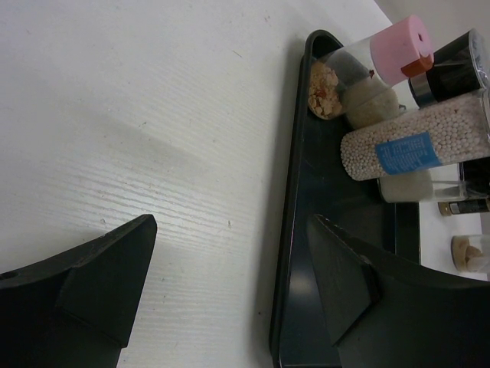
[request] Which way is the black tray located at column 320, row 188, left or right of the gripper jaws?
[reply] right
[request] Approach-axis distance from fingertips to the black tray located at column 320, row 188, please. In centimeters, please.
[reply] About 11.1 centimeters, forward only.
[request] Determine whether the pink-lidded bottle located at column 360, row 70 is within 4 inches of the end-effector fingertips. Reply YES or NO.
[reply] NO
